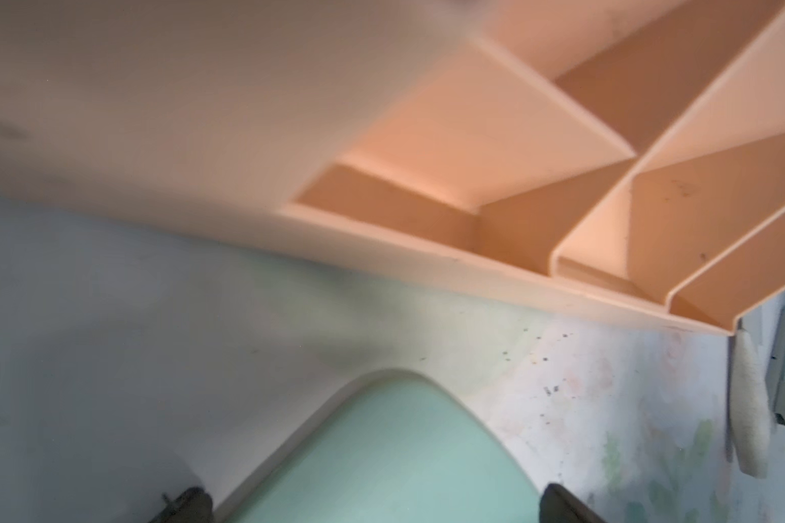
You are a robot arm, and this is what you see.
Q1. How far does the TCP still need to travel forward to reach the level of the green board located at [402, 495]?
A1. 1.5cm.

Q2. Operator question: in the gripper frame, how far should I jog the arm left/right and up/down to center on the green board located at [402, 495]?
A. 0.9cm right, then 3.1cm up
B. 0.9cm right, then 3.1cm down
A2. B

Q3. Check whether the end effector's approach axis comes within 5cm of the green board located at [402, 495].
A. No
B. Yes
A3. B

